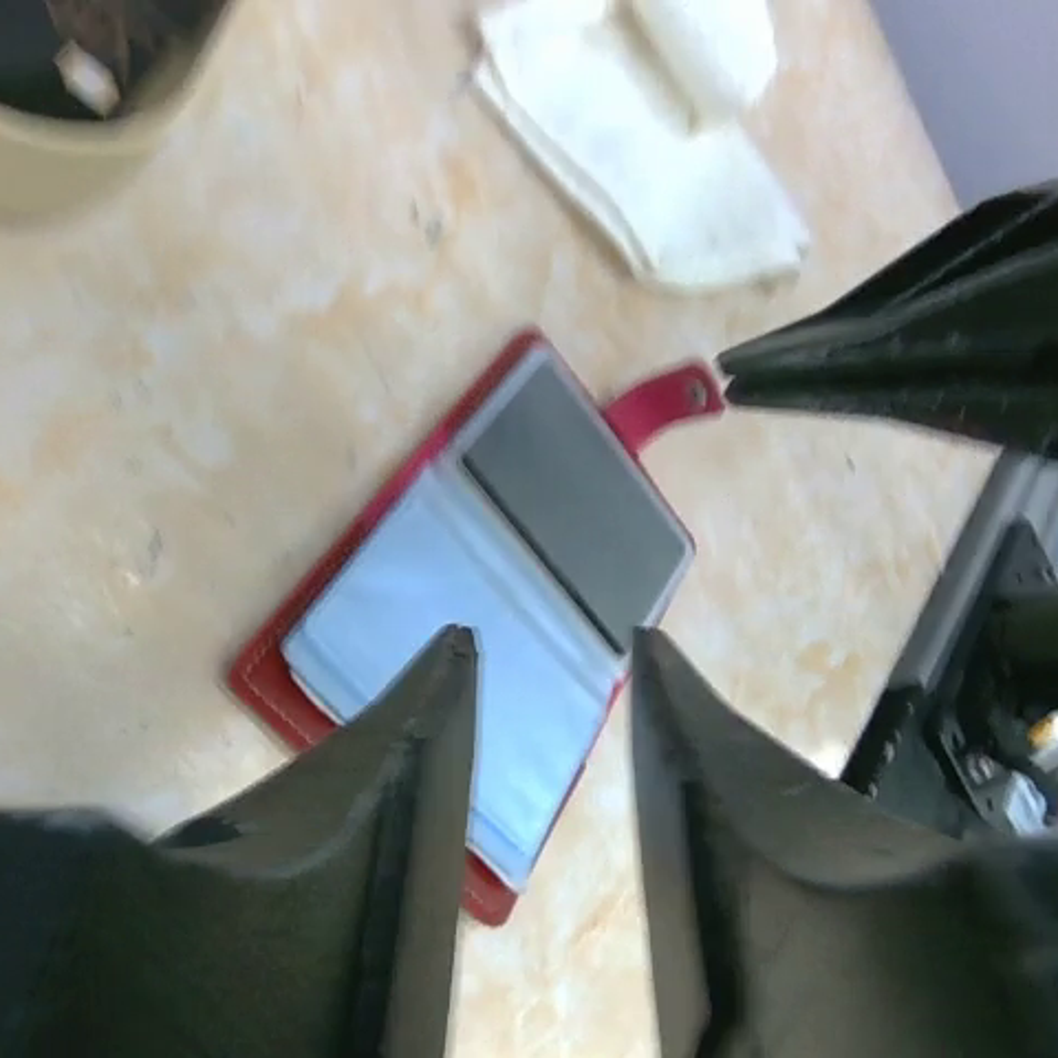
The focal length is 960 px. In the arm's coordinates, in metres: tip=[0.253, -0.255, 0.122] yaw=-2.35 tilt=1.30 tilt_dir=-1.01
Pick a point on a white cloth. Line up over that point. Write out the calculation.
White cloth: pixel (668, 181)
Going straight down, the gripper lands at: (264, 729)
Error right in the picture ≈ 0.139 m
Error up in the picture ≈ 0.228 m
Picture right, in the arm's axes = (cos(yaw), sin(yaw)) = (cos(-2.35), sin(-2.35)) = (-0.703, -0.711)
Picture up, in the arm's axes = (-sin(yaw), cos(yaw)) = (0.711, -0.703)
Move = error right × picture right + error up × picture up = 0.139 × (-0.703, -0.711) + 0.228 × (0.711, -0.703) = (0.064, -0.259) m
Target = tip + move = (0.253, -0.255) + (0.064, -0.259) = (0.317, -0.514) m
Distance to move = √(0.064² + (-0.259)²) = 0.267 m
Lined up to begin with (within 0.02 m)? 0.267 ≥ 0.02, so no
